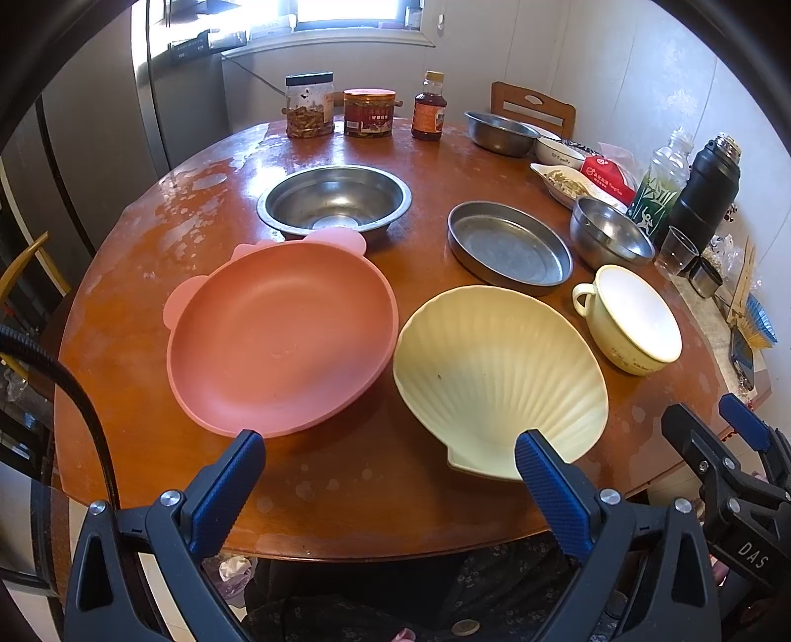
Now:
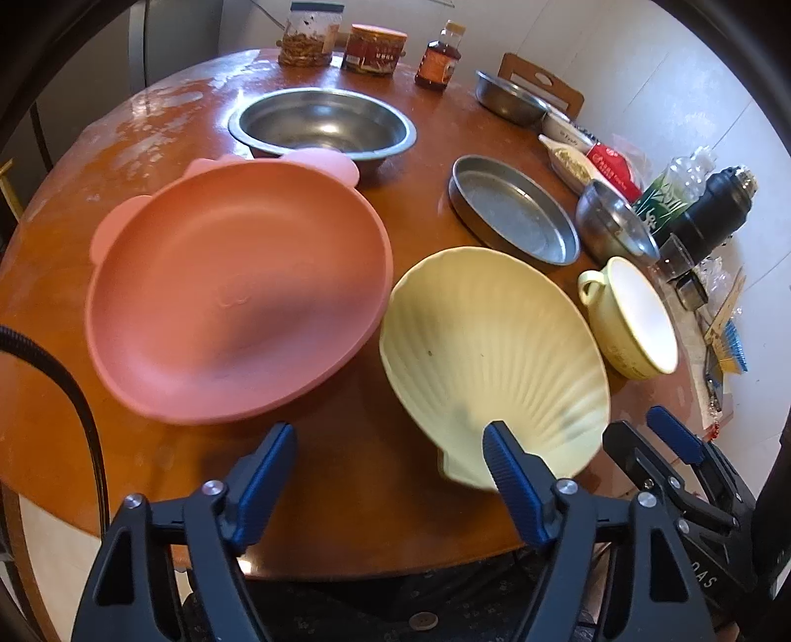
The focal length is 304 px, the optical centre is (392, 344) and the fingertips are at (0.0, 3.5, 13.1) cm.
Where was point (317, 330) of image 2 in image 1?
[345, 368]
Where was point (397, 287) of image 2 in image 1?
[404, 328]
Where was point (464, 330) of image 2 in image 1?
[467, 356]
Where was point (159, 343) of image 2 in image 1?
[228, 387]
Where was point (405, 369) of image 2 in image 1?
[419, 392]
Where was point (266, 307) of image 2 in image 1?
[307, 355]
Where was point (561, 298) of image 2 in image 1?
[554, 316]
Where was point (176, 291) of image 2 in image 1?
[237, 348]
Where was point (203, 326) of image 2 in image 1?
[261, 372]
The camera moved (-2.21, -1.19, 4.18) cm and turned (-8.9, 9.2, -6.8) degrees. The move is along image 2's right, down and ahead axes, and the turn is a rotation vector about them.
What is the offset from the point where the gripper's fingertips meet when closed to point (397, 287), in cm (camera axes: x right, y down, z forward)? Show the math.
Same point in image 1: (404, 328)
Lens distortion: small
Without the rotation = (404, 328) rotated by (8.9, -9.2, 6.8) degrees = (359, 278)
Parallax in x = 359 − 397 = -38 px
Pixels from centre = 359 − 392 = -33 px
Depth = (focal length × move right − pixels from centre × move ahead) ÷ parallax = (304 × (-2.21) − (-33) × 4.18) ÷ (-38) = (-671.84 − (-137.94)) ÷ (-38) = -533.9 ÷ (-38) = 14.0 cm
Right of the camera = (x − centre x) × depth ÷ focal length = (397 − 392) × 14.0 ÷ 304 = 0.2 cm
Down from the camera = (y − centre y) × depth ÷ focal length = (287 − 344) × 14.0 ÷ 304 = -2.6 cm
Offset = (right, down, depth) − fingertips = (0.2, -2.6, 14.0) − (0.0, 3.5, 13.1) = (0.2, -6.1, 0.9) cm
If I closed now, would that point be between the fingertips? no
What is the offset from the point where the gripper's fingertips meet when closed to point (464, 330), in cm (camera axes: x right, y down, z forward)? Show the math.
Same point in image 1: (467, 356)
Lens distortion: small
Without the rotation = (467, 356) rotated by (8.9, -9.2, 6.8) degrees = (418, 315)
Parallax in x = 418 − 464 = -46 px
Pixels from centre = 418 − 392 = 26 px
Depth = (focal length × move right − pixels from centre × move ahead) ÷ parallax = (304 × (-2.21) − 26 × 4.18) ÷ (-46) = (-671.84 − 108.68) ÷ (-46) = -780.52 ÷ (-46) = 17.0 cm
Right of the camera = (x − centre x) × depth ÷ focal length = (464 − 392) × 17.0 ÷ 304 = 4.0 cm
Down from the camera = (y − centre y) × depth ÷ focal length = (330 − 344) × 17.0 ÷ 304 = -0.8 cm
Offset = (right, down, depth) − fingertips = (4.0, -0.8, 17.0) − (0.0, 3.5, 13.1) = (4.0, -4.3, 3.9) cm
If I closed now, would that point be between the fingertips? no
